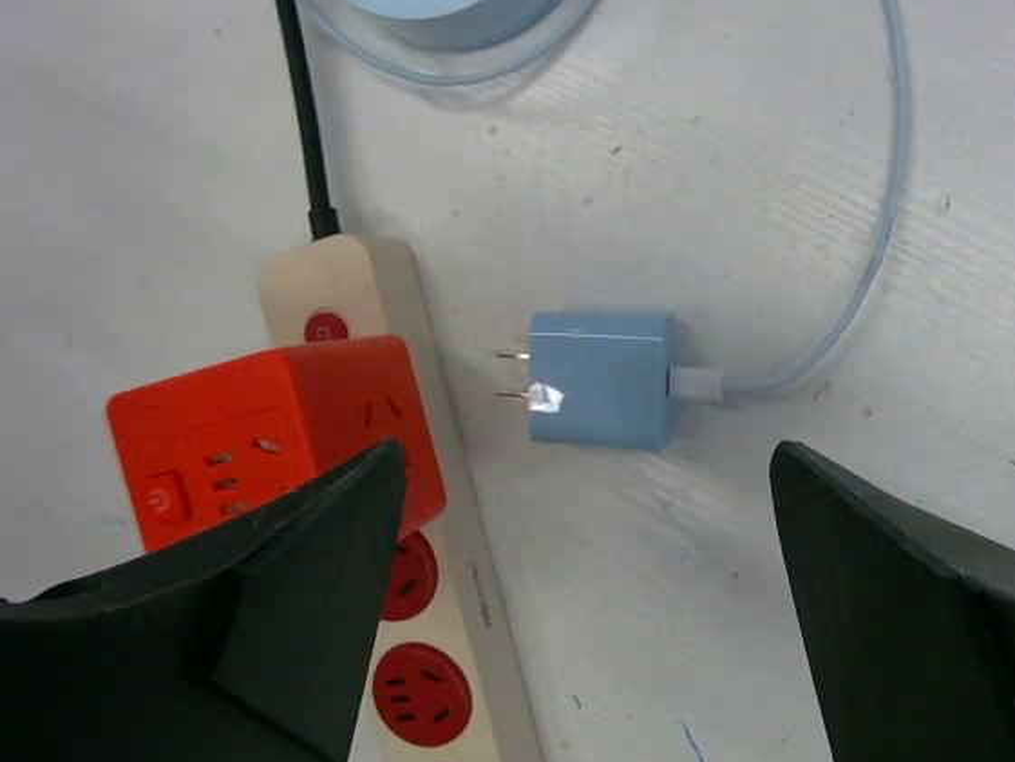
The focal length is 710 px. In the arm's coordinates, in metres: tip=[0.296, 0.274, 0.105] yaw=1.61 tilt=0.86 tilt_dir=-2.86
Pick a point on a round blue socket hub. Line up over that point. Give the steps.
Round blue socket hub: at (431, 8)
Where the gripper would land: (646, 425)
Gap right in the picture ≈ -0.064 m
Gap up in the picture ≈ 0.125 m
Picture right, in the arm's axes = (cos(yaw), sin(yaw)) = (cos(1.61), sin(1.61)) = (-0.039, 0.999)
Picture up, in the arm's axes = (-sin(yaw), cos(yaw)) = (-0.999, -0.039)
Move = gap right × picture right + gap up × picture up = -0.064 × (-0.039, 0.999) + 0.125 × (-0.999, -0.039) = (-0.122, -0.069) m
Goal = tip + move = (0.296, 0.274) + (-0.122, -0.069) = (0.174, 0.205) m
Length of the move = √((-0.122)² + (-0.069)²) = 0.140 m
Already lined up (within 0.02 m)? 0.140 ≥ 0.02, so no
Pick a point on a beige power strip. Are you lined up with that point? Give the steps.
Beige power strip: at (348, 285)
Where the gripper would land: (646, 425)
Gap right in the picture ≈ -0.097 m
Gap up in the picture ≈ 0.043 m
Picture right, in the arm's axes = (cos(yaw), sin(yaw)) = (cos(1.61), sin(1.61)) = (-0.039, 0.999)
Picture up, in the arm's axes = (-sin(yaw), cos(yaw)) = (-0.999, -0.039)
Move = gap right × picture right + gap up × picture up = -0.097 × (-0.039, 0.999) + 0.043 × (-0.999, -0.039) = (-0.039, -0.099) m
Goal = tip + move = (0.296, 0.274) + (-0.039, -0.099) = (0.257, 0.175) m
Length of the move = √((-0.039)² + (-0.099)²) = 0.106 m
Lined up (within 0.02 m)? 0.106 ≥ 0.02, so no
